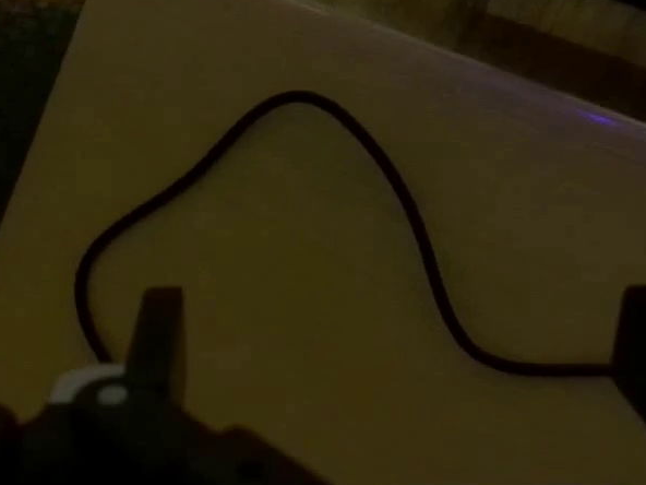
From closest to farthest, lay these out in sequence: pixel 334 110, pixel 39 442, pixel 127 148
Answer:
pixel 39 442, pixel 334 110, pixel 127 148

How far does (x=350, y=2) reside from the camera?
1287 millimetres

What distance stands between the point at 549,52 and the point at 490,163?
817 mm

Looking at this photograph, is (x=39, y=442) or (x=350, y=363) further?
(x=350, y=363)

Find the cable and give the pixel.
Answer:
[414, 217]

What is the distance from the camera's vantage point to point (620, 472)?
1.593ft

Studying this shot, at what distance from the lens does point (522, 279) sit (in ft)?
1.623

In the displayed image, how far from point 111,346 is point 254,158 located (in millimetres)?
160

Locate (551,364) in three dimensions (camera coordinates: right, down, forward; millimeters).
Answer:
(135, 73, 492)

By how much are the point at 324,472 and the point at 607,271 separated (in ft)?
0.696

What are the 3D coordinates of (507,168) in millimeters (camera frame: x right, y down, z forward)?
(111, -45, 496)

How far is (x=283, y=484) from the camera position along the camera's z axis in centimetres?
8.9

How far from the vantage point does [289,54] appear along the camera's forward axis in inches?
20.23

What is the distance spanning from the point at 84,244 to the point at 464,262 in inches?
9.91

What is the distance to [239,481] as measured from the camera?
89 millimetres

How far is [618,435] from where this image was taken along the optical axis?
1.594 ft

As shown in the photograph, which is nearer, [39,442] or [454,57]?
[39,442]

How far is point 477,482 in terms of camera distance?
0.499m
